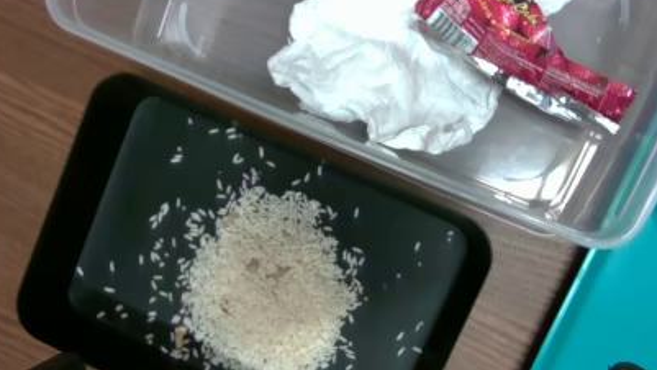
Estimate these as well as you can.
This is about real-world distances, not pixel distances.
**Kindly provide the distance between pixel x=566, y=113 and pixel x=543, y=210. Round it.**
7 cm

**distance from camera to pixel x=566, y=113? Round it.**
30 cm

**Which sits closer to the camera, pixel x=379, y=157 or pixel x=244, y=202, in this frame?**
pixel x=379, y=157

